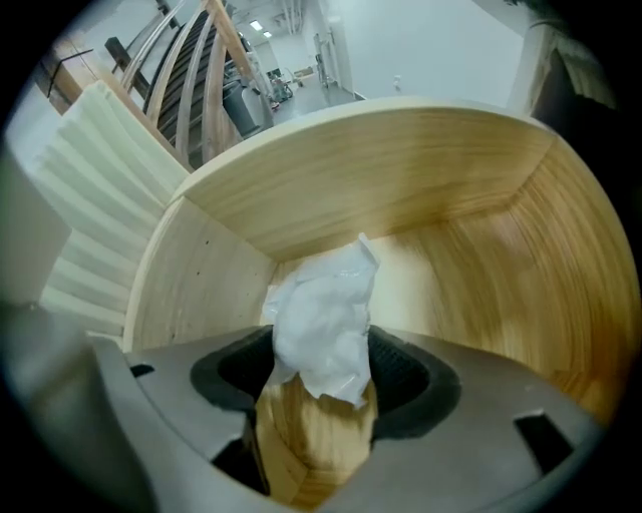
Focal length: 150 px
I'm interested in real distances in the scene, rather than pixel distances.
point (192, 162) → point (306, 358) length - 116 centimetres
which farther point (226, 127) vs point (340, 335) - point (226, 127)
which nearer point (192, 162) vs point (298, 325) - point (298, 325)
point (302, 328) observed depth - 8 centimetres
